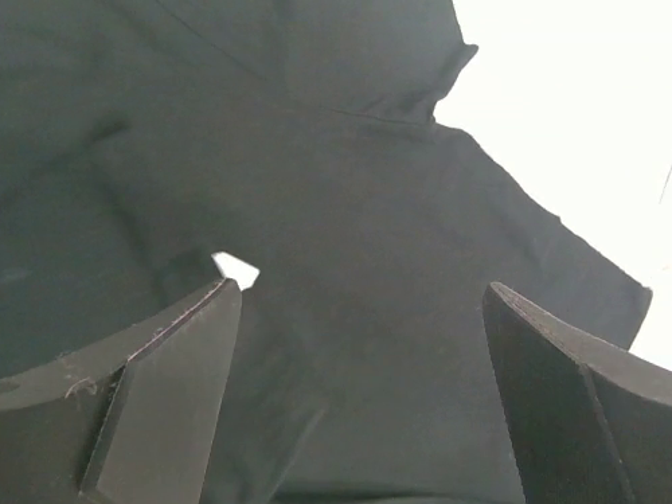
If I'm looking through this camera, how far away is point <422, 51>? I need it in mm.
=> ~298mm
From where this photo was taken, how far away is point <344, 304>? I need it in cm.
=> ~30.6cm
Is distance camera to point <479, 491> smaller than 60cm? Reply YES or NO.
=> YES
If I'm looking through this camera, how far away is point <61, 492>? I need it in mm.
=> ~66mm
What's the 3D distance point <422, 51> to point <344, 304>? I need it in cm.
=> ~15.3cm
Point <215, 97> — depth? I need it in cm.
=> ~23.9cm
